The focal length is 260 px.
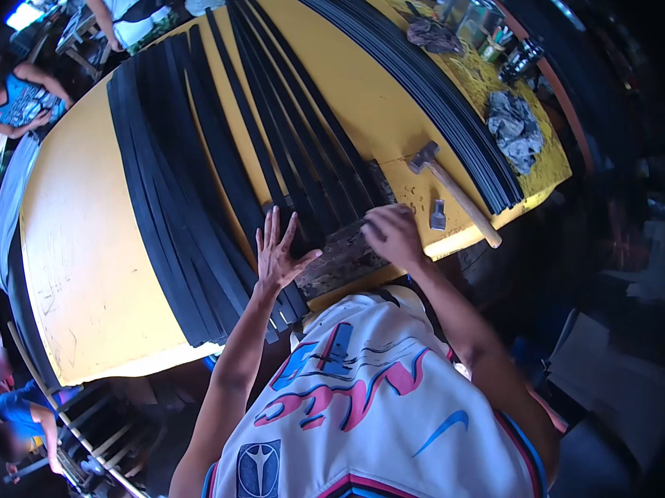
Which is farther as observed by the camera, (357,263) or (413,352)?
(357,263)

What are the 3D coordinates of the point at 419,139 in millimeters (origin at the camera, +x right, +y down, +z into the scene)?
(235, -296, 617)

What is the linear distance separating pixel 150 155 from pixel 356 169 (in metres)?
0.57

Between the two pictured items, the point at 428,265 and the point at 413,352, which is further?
the point at 428,265

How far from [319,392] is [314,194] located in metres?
0.43

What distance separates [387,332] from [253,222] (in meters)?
0.39

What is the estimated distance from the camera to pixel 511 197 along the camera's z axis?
587 mm

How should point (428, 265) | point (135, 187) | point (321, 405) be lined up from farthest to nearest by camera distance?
point (135, 187)
point (428, 265)
point (321, 405)

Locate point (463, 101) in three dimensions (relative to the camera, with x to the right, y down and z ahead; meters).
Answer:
(0.412, -0.460, 0.618)

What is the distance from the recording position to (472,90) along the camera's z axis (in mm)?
635

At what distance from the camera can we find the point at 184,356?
60.1cm

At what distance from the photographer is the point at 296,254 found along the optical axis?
0.57m

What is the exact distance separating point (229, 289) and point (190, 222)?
0.19m

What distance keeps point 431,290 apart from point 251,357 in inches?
13.75

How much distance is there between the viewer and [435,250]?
623 mm

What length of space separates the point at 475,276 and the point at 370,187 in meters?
1.16

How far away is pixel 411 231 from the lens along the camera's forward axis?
0.46m

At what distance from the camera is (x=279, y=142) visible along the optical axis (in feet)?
1.94

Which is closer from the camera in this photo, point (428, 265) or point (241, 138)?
point (428, 265)

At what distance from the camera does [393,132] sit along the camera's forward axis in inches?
24.08

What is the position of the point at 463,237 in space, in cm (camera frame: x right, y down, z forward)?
(34.9, -3.4, 61.6)

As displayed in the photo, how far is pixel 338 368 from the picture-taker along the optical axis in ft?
1.02

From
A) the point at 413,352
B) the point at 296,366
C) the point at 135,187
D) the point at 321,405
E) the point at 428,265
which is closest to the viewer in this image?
the point at 321,405
